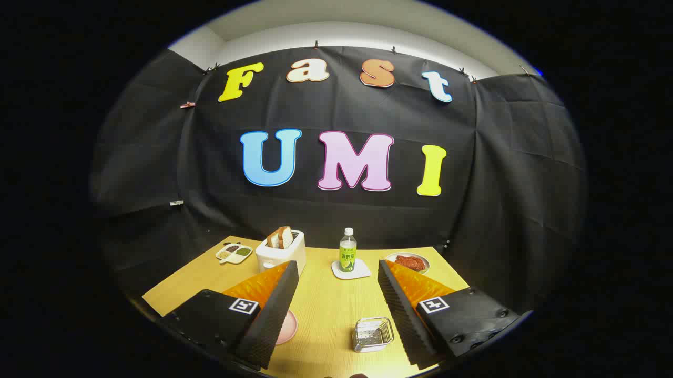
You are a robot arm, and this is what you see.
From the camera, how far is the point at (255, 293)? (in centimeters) 8.4 cm.
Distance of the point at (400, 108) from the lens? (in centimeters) 75.8 cm.
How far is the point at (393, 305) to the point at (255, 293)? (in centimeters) 9.3 cm.
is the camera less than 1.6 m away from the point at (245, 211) Yes.
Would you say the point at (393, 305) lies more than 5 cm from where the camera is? Yes.
